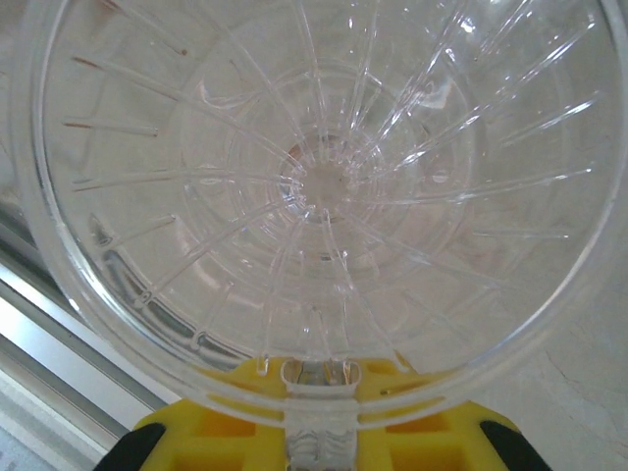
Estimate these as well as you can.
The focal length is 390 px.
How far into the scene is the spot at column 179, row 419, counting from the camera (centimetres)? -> About 6.5 centimetres.
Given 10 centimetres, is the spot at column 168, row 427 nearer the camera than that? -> yes
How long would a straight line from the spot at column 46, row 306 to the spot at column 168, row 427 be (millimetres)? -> 242 millimetres or so.
